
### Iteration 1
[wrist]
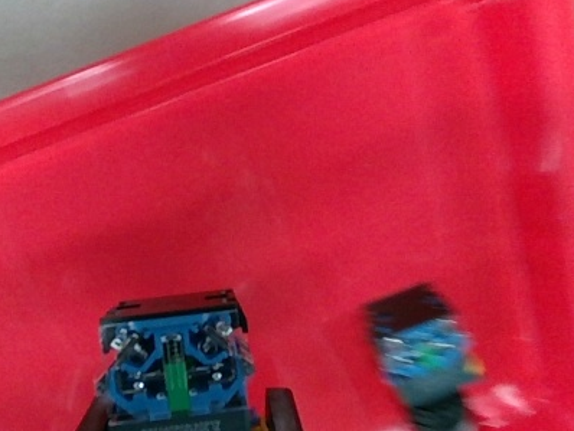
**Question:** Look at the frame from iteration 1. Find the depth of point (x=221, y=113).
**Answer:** 217 millimetres


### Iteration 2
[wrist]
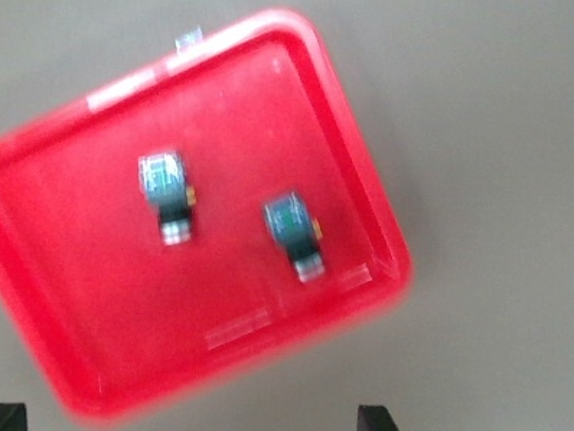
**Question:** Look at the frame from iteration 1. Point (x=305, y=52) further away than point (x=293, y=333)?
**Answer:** no

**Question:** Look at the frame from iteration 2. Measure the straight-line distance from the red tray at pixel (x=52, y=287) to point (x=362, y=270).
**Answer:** 279 millimetres

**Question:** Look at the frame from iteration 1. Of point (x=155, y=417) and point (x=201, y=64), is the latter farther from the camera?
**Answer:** yes

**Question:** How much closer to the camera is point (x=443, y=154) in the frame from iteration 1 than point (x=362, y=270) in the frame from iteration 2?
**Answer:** 269 millimetres

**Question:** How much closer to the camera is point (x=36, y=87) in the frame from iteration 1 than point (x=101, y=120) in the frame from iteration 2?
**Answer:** 272 millimetres

